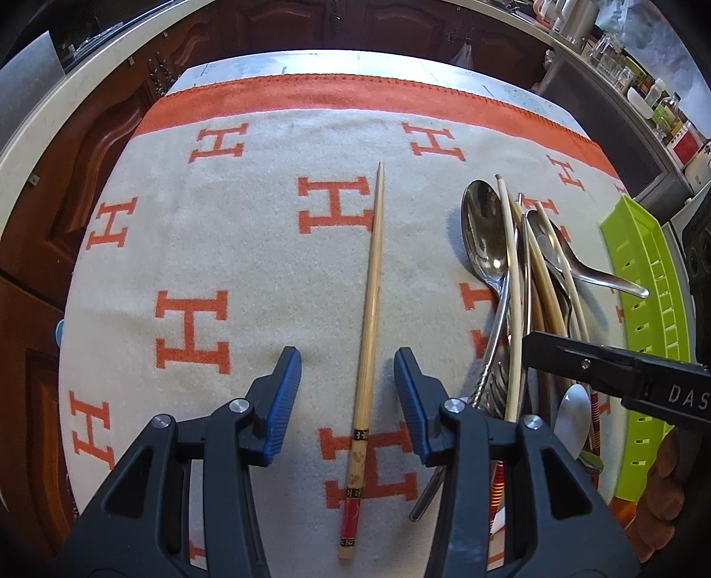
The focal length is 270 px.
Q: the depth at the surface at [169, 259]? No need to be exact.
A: about 140 millimetres
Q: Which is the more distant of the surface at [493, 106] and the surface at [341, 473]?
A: the surface at [493, 106]
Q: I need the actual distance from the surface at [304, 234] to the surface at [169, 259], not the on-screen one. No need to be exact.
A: about 86 millimetres
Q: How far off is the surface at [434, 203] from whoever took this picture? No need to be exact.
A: about 170 millimetres
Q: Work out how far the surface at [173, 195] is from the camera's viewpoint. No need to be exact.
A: about 158 millimetres
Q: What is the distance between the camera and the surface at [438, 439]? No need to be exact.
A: about 69 millimetres
